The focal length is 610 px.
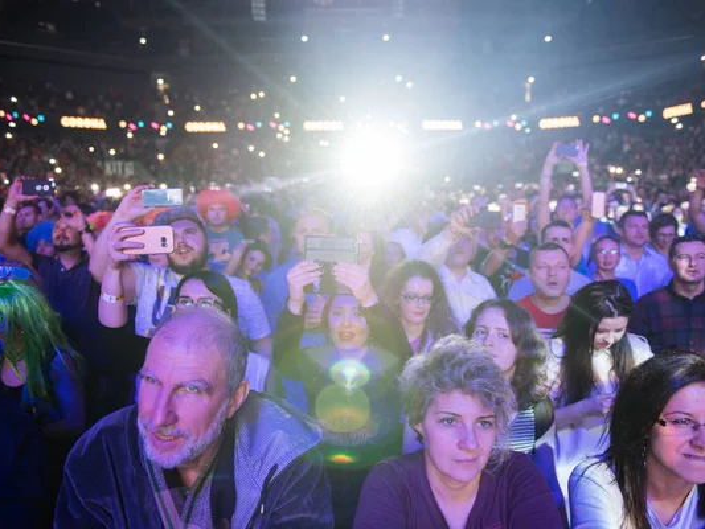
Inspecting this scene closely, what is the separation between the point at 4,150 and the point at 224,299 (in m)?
21.6

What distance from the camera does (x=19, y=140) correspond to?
2250cm

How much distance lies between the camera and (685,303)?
4140mm

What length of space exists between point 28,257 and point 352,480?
392cm

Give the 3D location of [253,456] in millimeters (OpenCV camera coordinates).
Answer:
(-279, 542, 1732)

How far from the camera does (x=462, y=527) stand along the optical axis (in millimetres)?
1921

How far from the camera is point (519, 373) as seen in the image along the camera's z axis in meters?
2.77

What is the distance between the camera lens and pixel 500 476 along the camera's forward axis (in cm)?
200

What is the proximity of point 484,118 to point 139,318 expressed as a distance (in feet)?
96.5

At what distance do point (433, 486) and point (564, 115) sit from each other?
90.5 feet

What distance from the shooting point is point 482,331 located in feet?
9.50

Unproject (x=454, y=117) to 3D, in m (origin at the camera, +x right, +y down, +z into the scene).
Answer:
(4.99, -7.22, 29.95)

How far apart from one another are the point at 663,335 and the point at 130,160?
26210 millimetres

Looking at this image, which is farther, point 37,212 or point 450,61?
point 450,61

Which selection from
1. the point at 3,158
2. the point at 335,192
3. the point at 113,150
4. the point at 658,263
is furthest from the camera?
the point at 113,150

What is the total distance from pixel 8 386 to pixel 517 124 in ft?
86.6

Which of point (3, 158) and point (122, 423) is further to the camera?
point (3, 158)

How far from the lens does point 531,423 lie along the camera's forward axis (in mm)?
2566

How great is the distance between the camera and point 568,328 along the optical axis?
3290mm

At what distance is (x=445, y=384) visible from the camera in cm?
201

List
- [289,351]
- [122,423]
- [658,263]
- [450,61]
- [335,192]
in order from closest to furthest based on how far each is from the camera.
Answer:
[122,423] → [289,351] → [658,263] → [335,192] → [450,61]

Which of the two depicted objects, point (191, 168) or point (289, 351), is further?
point (191, 168)

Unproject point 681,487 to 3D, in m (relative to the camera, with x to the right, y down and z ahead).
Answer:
(1.06, 0.72, 1.96)
